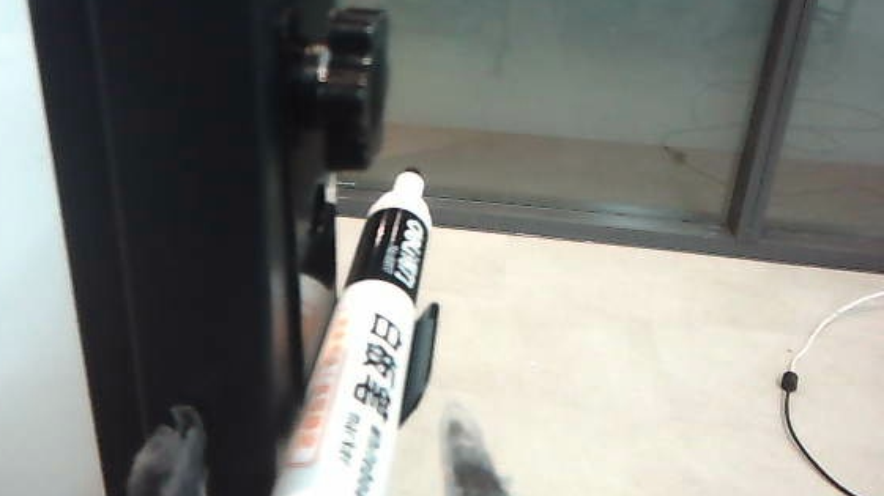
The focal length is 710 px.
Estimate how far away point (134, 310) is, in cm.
9.2
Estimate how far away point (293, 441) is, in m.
0.10
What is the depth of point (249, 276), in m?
0.08
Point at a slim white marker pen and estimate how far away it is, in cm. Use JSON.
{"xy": [339, 458], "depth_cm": 9.1}
